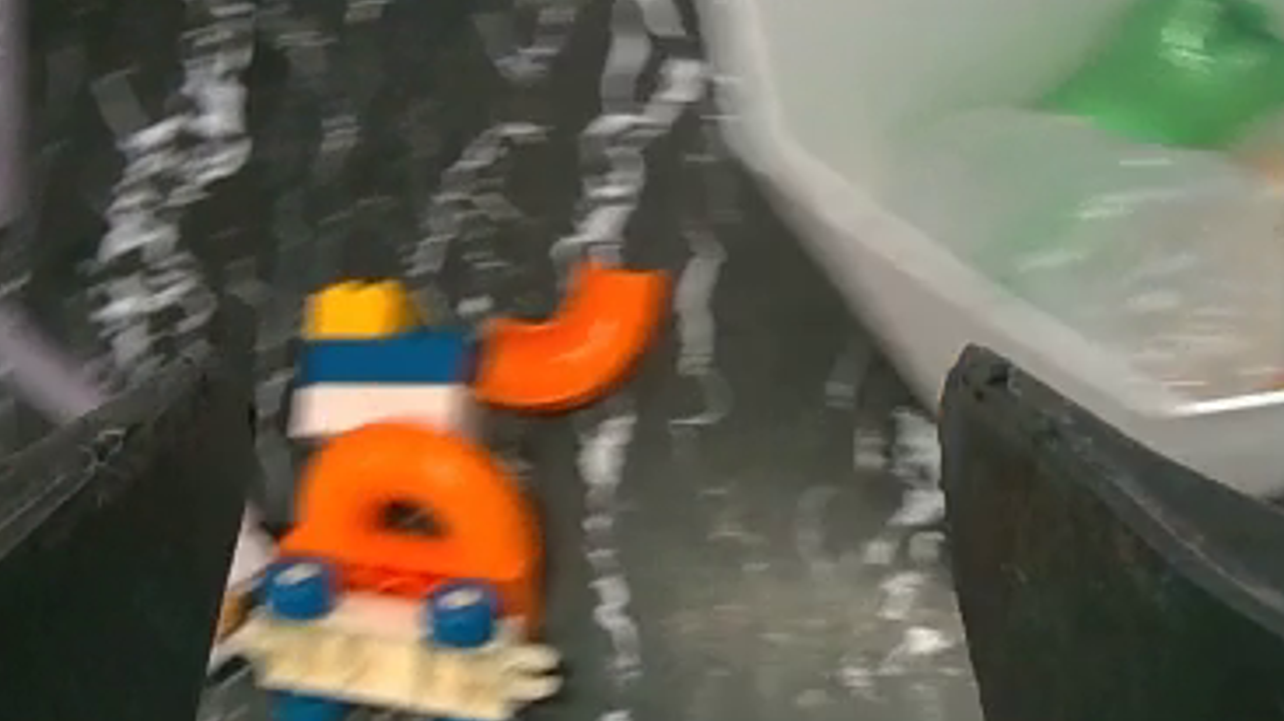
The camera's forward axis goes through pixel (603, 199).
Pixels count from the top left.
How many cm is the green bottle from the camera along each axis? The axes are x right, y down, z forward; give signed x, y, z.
(18.0, -4.4, 42.6)
